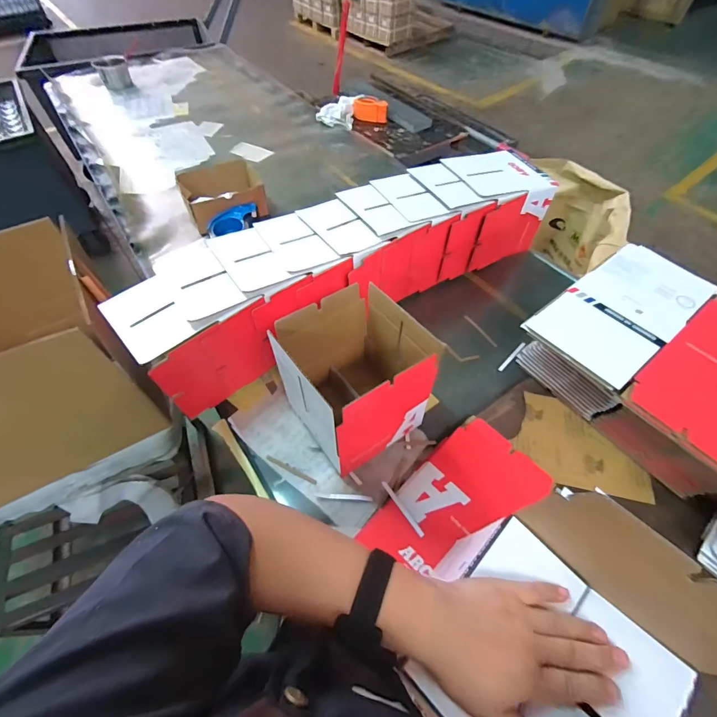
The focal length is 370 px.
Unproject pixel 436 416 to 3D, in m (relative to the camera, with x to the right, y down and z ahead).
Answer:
(0.141, 0.106, 0.664)

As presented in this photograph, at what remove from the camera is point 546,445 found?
25.09 inches

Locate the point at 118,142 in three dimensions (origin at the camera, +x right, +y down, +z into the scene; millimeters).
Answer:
(-819, -736, 1247)

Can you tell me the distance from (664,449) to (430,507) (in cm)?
38.4

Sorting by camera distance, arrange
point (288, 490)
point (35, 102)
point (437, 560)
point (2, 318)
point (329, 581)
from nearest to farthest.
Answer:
point (329, 581), point (437, 560), point (288, 490), point (2, 318), point (35, 102)

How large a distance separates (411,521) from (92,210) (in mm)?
2584

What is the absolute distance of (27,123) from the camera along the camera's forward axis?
174.5 cm

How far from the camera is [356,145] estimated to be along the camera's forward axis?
48.95 inches

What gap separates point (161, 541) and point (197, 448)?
1.344 meters

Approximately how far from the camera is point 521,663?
11.06 inches

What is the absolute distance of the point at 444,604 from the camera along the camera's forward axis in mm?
290

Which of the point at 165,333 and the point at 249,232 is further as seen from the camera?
the point at 249,232

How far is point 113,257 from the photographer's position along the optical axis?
2.080 metres

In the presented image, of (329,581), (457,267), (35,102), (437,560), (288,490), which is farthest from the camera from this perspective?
(35,102)

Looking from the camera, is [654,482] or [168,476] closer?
[654,482]

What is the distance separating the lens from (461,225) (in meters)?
0.749

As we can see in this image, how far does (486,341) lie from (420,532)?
0.401 metres

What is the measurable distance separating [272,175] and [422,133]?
0.580 m

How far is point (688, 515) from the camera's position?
58.7 centimetres

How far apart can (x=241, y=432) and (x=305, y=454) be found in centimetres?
12.2

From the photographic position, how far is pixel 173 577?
23.5cm

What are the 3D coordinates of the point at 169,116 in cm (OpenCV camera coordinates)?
(-69.8, -89.2, 135.1)

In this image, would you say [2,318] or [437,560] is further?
[2,318]
